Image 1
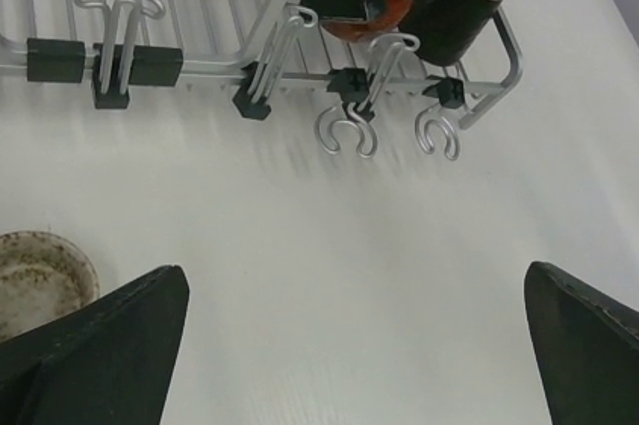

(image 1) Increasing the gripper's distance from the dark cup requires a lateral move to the left.
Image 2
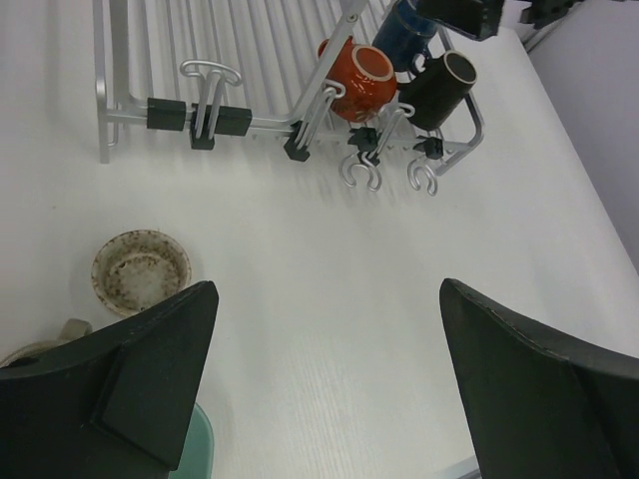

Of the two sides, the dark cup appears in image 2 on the right.
